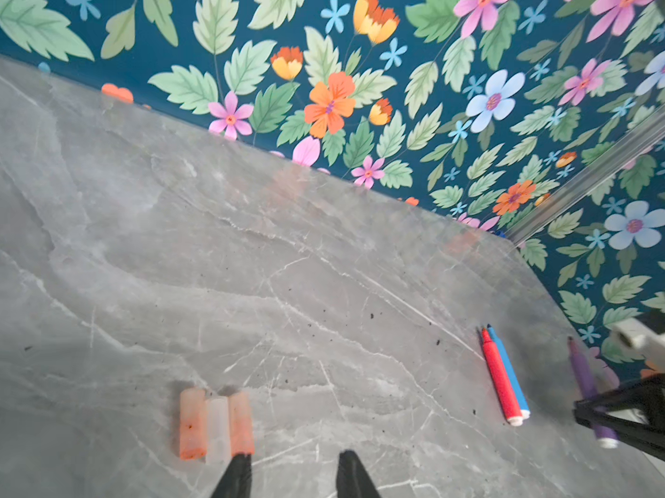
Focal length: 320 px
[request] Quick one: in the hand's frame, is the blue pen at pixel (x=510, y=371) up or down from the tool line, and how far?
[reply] It's 6.9 in down in the gripper's frame.
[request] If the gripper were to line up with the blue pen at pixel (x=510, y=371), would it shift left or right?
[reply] Looks like right.
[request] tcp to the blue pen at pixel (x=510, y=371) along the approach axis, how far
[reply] About 9.7 in along the axis.
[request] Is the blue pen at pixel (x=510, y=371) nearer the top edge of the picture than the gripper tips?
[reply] Yes.
